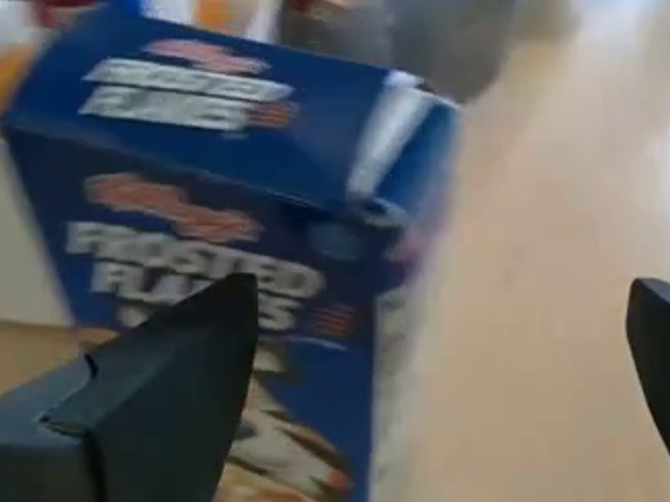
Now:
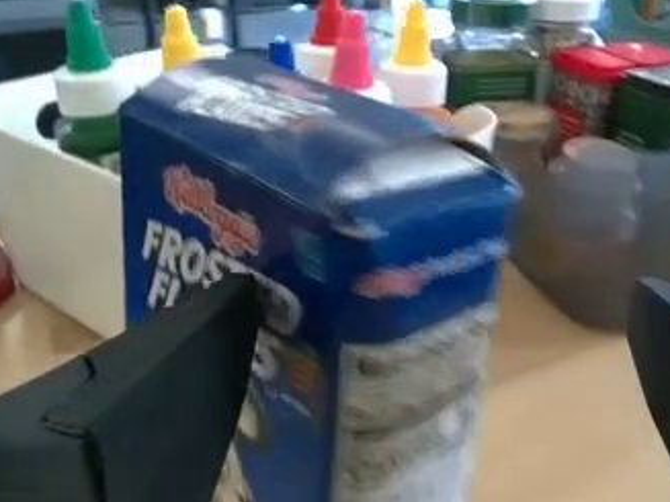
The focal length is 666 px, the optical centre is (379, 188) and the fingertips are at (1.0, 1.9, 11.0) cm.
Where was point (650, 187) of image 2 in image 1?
[400, 18]
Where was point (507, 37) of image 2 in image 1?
out of view
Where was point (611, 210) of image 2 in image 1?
[369, 41]
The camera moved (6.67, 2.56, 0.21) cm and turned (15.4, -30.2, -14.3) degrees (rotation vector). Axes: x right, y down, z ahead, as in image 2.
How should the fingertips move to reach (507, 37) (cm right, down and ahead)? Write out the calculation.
Same point in image 1: out of view, so can't triangulate
Depth by eye ≈ 34.1 cm
Right of the camera = (x − centre x) × depth ÷ focal length = (507 − 379) × 34.1 ÷ 666 = 6.6 cm
Down from the camera = (y − centre y) × depth ÷ focal length = (37 − 188) × 34.1 ÷ 666 = -7.7 cm
Offset = (right, down, depth) − fingertips = (6.6, -7.7, 34.1) − (1.0, 1.9, 11.0) = (5.6, -9.6, 23.1) cm
Between the fingers? no
